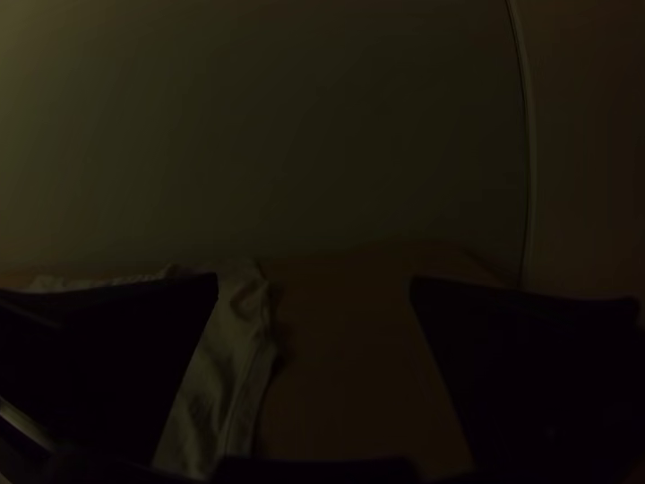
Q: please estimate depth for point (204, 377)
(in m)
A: 0.264 m.
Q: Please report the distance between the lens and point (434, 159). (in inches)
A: 22.4 in.
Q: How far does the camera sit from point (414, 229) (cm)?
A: 61.1 cm.
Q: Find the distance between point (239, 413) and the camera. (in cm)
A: 22.7 cm.
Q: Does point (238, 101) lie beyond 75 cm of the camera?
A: No.
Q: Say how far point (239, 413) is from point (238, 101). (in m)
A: 0.498 m.
